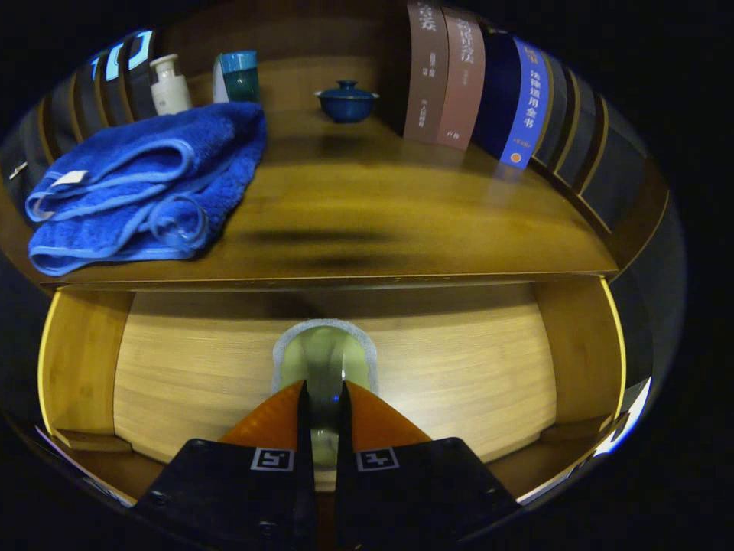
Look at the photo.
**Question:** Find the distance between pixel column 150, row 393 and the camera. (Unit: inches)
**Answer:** Approx. 5.5in

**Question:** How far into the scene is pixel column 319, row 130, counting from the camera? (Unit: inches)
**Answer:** Approx. 9.1in

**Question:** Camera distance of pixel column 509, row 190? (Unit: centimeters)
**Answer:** Approx. 19.0cm

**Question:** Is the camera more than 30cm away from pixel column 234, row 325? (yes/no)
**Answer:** No

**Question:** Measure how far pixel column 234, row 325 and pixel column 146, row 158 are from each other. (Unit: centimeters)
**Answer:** Approx. 17.3cm

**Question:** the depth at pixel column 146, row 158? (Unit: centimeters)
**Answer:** Approx. 8.1cm

